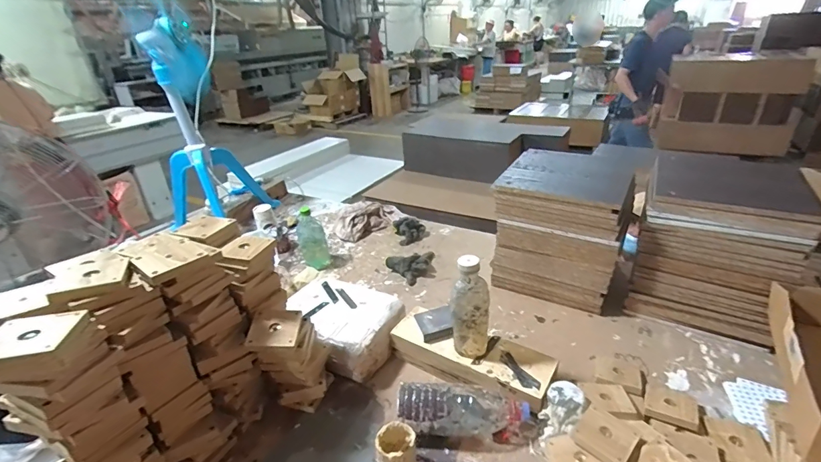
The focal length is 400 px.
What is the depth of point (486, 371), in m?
0.80
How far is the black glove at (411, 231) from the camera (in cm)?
136.0
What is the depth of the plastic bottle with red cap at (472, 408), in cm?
71.9
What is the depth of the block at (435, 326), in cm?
86.4
